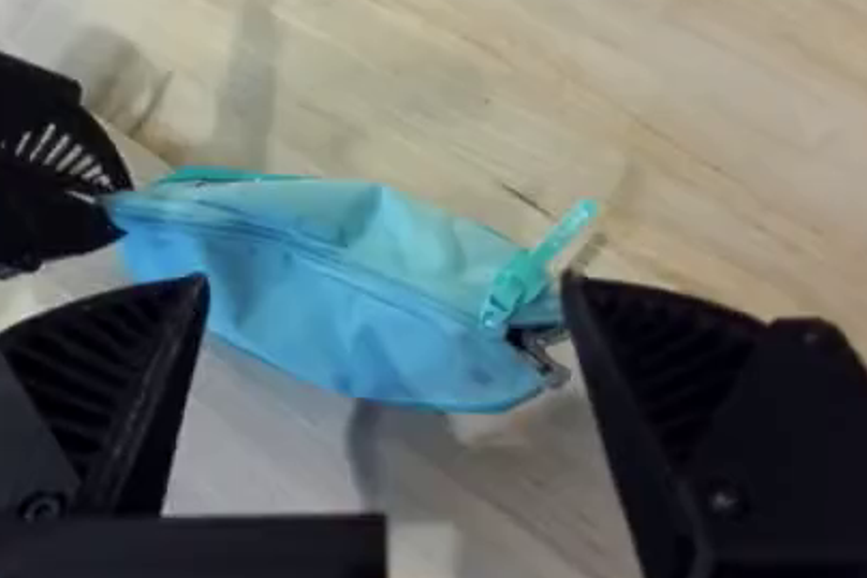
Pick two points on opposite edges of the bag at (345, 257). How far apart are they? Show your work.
Actual span ≈ 9.9 cm
Endpoints: (333, 390), (352, 181)
Apparent span = √((352 - 333)² + (390 - 181)²) = 210 px
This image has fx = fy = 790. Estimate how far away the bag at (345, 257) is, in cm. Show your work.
Depth = focal length × actual span / apparent span = 790 × 9.9 / 210 = 37.2 cm
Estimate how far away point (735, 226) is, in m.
0.381
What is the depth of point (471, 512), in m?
0.377
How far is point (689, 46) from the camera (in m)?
0.405
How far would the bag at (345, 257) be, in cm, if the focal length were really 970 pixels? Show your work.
Depth = focal length × actual span / apparent span = 970 × 9.9 / 210 = 45.7 cm
